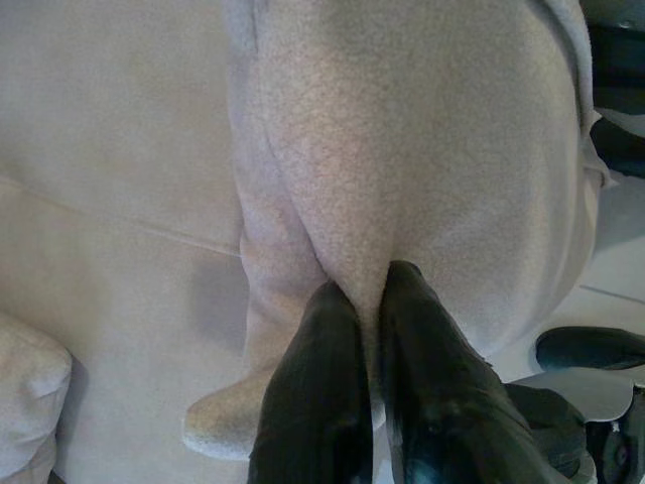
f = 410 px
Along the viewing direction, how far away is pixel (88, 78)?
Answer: About 321 millimeters.
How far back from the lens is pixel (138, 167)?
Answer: About 308 millimeters.
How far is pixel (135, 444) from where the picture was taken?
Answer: About 345 millimeters.
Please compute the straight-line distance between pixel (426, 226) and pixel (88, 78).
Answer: About 330 millimeters.
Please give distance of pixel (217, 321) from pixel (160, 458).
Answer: About 137 millimeters.
